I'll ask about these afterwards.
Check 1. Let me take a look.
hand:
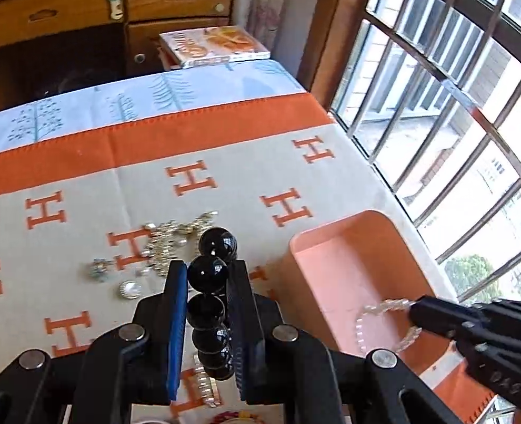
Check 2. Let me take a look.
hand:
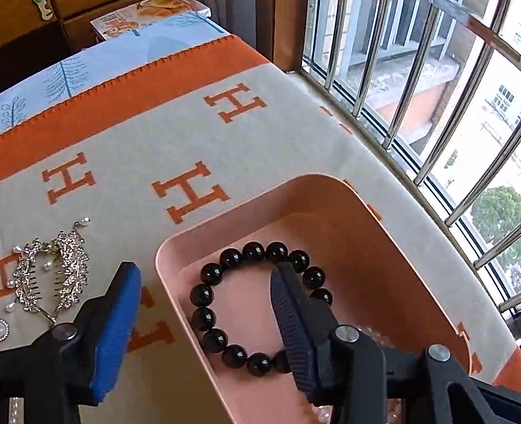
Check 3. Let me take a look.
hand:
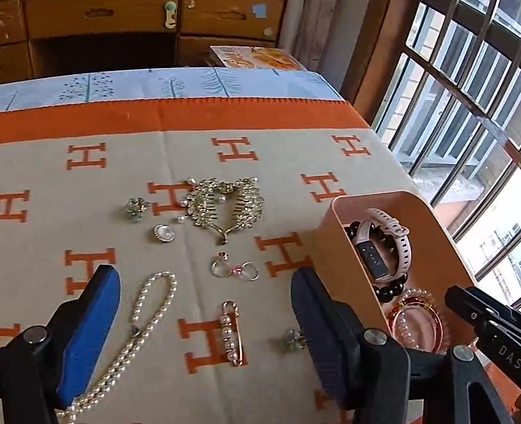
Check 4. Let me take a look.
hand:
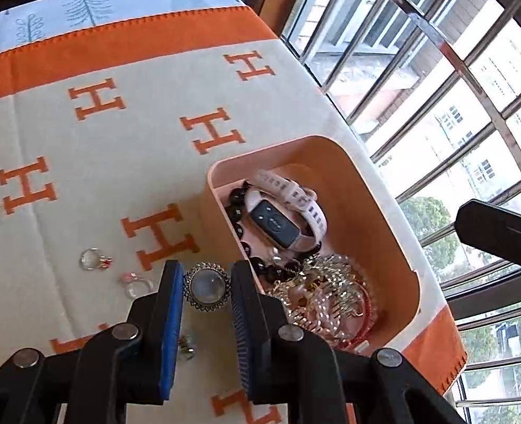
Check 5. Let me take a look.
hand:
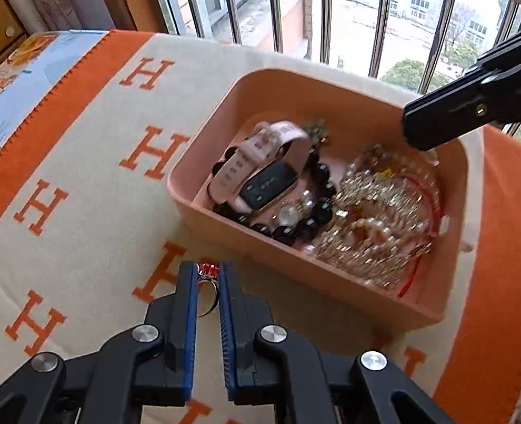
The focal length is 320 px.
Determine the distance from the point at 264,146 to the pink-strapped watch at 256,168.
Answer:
About 14 millimetres
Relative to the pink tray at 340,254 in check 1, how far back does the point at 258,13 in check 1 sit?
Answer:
About 559 millimetres
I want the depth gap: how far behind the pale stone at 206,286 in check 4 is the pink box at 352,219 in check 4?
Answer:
About 157 millimetres
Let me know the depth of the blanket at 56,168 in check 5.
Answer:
About 253 millimetres
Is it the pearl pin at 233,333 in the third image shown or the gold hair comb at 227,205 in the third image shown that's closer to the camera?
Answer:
The pearl pin
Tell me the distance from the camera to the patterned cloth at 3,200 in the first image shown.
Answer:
About 291 millimetres
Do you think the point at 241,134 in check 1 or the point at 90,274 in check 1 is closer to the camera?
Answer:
The point at 90,274 in check 1
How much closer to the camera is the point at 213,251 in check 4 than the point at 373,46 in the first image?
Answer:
615 millimetres
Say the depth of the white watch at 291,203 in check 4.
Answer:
About 219 millimetres
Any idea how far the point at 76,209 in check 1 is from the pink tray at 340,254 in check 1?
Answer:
About 294 millimetres
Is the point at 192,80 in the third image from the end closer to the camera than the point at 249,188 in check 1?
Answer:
Nope
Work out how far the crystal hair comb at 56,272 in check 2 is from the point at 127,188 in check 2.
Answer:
About 90 millimetres
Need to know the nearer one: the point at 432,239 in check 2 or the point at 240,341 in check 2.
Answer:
The point at 240,341 in check 2
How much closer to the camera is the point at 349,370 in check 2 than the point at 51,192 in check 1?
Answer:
245 millimetres
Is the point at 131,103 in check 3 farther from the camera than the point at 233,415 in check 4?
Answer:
Yep
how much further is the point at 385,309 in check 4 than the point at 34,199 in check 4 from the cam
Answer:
About 56 millimetres
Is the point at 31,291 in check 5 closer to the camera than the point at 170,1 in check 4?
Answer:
Yep
